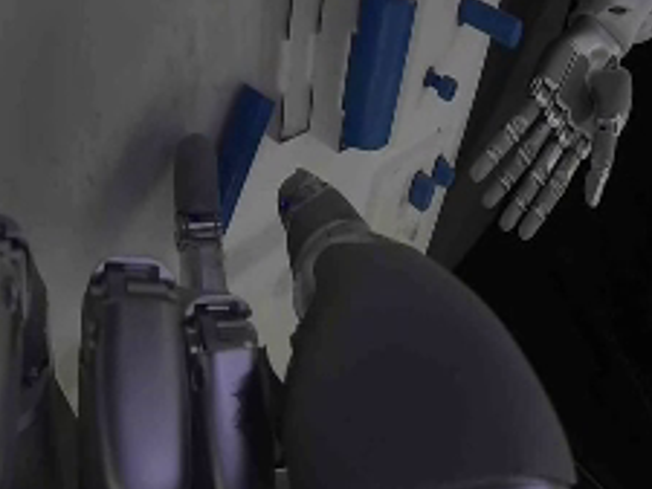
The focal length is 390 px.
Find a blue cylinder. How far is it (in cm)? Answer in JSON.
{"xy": [383, 15], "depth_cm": 14.7}
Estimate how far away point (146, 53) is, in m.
0.119
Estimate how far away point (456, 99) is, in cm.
30.2
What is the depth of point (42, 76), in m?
0.099
